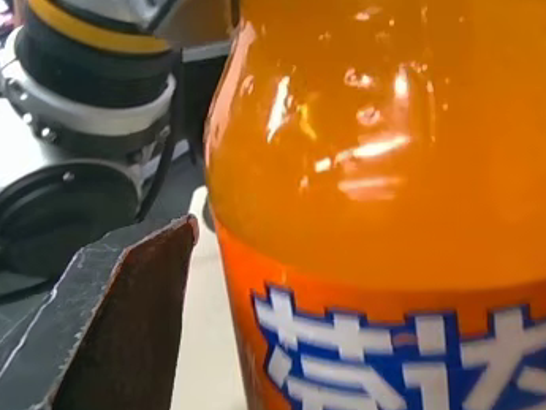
Input: What depth would a depth sensor at the camera report for the spot at x=428, y=315 (m)? A rough figure will do. Tell me briefly.
Output: Measured from the camera, the spot at x=428, y=315 is 0.06 metres away.
Input: Give me the depth of the spot at x=75, y=125. Use m. A rough figure will do. Tell me briefly.
Output: The camera sees the spot at x=75, y=125 at a depth of 0.25 metres.
Input: depth from camera for the spot at x=363, y=306
Use m. A rough figure will do. Tell me briefly.
Output: In camera coordinates, the spot at x=363, y=306 has a depth of 0.06 metres.
Input: Tell me how far it is between the spot at x=513, y=320 and the spot at x=258, y=190. Use m. A rough figure will do. Tell me briefly.
Output: Between the spot at x=513, y=320 and the spot at x=258, y=190, the distance is 0.03 metres.
